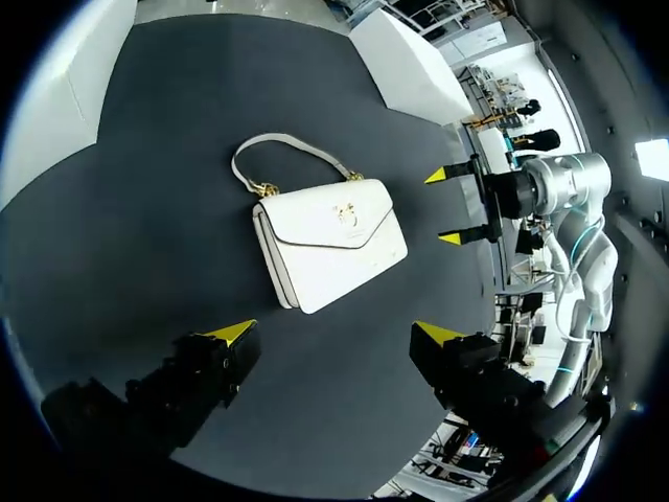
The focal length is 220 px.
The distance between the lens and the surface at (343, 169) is 35 centimeters.
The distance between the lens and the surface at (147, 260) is 18 centimeters.
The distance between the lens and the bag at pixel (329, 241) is 26 centimeters.
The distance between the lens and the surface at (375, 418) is 35 centimeters.
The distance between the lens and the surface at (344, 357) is 32 centimeters.
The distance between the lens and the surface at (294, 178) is 30 centimeters.
